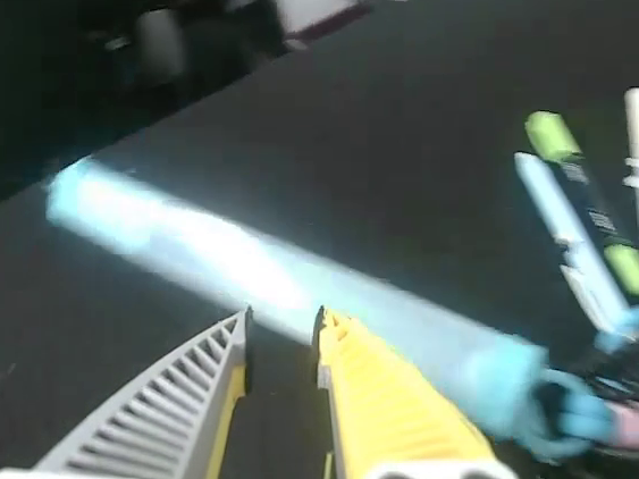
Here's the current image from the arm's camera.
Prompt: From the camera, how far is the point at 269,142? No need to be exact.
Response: Close to 436mm.

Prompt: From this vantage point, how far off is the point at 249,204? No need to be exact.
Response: I'd say 395mm.

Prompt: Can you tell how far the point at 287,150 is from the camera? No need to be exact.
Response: Maybe 423mm.

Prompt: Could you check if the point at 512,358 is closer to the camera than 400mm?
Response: yes

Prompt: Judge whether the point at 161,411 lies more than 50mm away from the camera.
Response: yes

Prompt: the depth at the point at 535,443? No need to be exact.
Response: 178mm from the camera.

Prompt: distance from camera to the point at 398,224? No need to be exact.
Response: Around 344mm.

